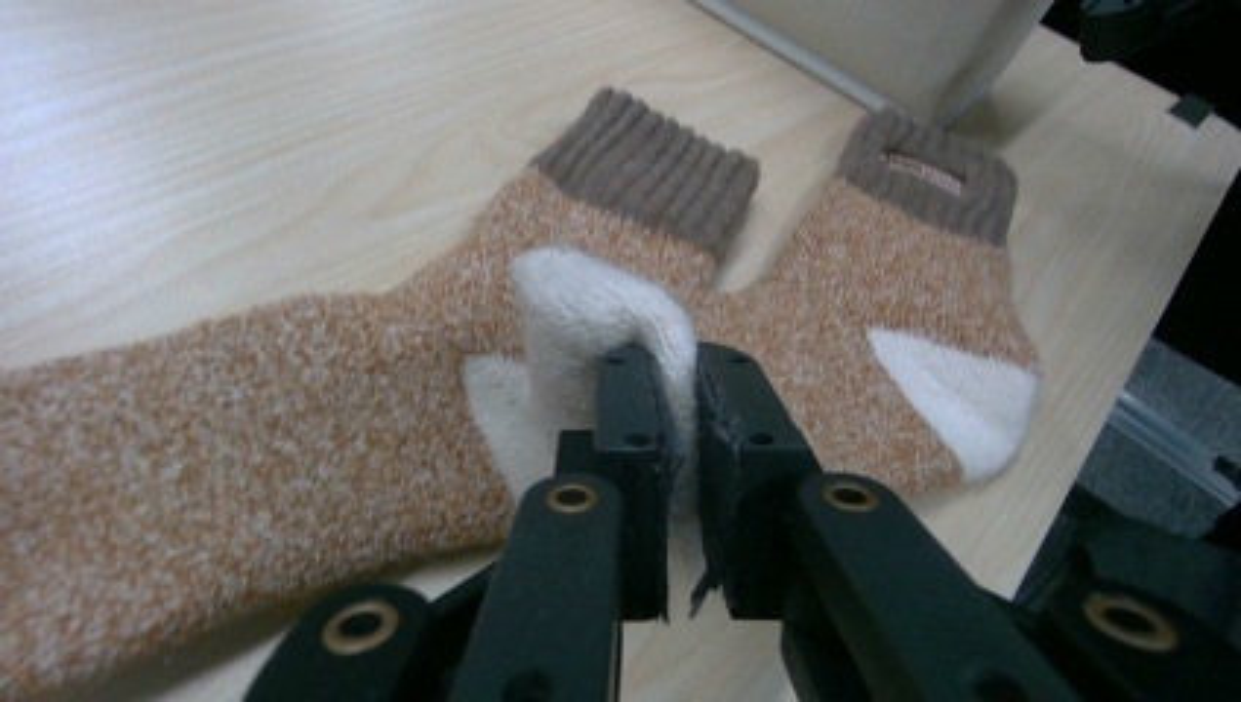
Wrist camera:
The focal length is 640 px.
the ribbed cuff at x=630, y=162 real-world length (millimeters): 79
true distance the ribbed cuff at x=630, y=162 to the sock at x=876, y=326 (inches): 4.5
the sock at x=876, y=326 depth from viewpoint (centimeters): 22.7
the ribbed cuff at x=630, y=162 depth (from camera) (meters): 0.255
